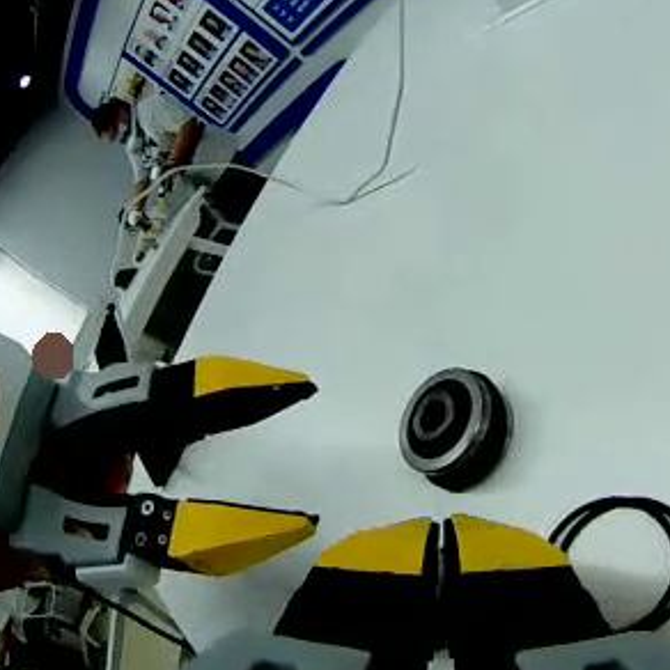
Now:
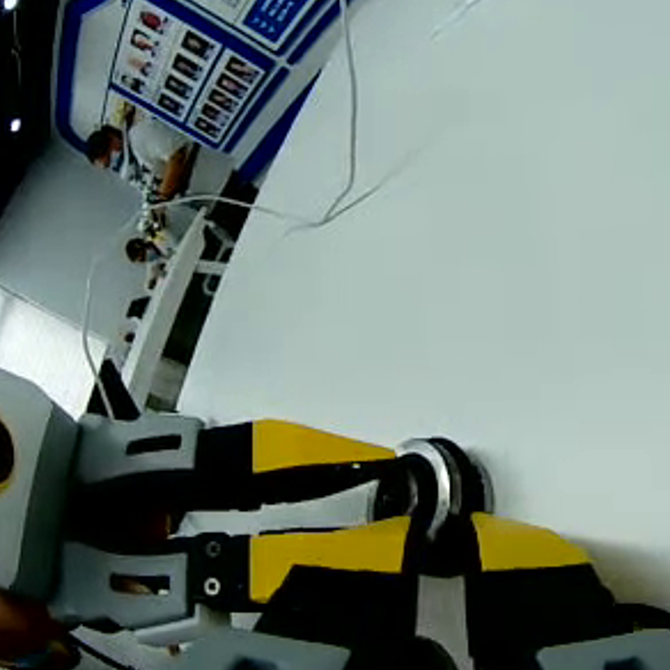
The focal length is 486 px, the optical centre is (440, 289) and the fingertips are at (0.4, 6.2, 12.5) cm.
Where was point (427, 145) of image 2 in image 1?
[462, 138]
